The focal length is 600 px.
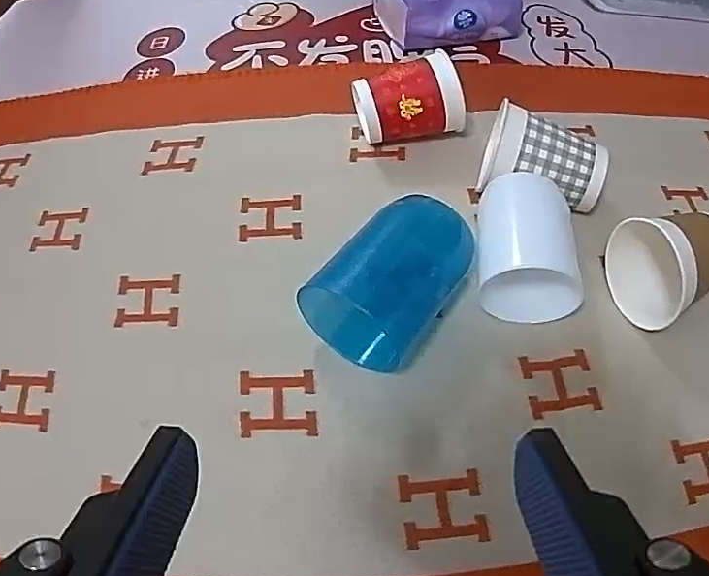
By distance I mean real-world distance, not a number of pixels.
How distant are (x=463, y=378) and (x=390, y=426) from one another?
0.06 metres

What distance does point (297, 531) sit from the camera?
311 mm

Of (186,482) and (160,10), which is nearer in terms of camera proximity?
(186,482)

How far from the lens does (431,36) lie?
22.41 inches

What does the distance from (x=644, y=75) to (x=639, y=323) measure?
34.1 centimetres

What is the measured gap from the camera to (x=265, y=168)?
47.8cm

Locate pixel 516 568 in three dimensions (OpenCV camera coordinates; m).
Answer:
(0.089, 0.155, 0.295)

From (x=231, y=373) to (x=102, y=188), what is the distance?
0.22m

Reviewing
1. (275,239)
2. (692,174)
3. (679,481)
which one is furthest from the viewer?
(692,174)

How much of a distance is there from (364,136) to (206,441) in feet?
0.95

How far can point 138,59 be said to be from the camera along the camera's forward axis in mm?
591

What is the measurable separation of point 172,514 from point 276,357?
0.27m

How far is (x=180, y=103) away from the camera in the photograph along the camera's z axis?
0.54 m

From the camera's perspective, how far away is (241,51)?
59.0cm

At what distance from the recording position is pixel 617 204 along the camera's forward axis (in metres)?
0.45

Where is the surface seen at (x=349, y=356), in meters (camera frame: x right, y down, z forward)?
(-0.003, 0.043, 0.373)

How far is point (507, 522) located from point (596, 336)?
143 millimetres

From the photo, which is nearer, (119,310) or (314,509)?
(314,509)

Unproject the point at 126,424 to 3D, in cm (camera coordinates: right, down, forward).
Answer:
(-14.3, 8.6, 34.8)

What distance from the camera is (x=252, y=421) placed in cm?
35.1

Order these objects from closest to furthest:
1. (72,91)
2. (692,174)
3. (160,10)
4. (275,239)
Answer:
(275,239) < (692,174) < (72,91) < (160,10)

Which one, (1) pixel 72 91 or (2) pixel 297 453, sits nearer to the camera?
(2) pixel 297 453

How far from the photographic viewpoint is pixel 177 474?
111 mm
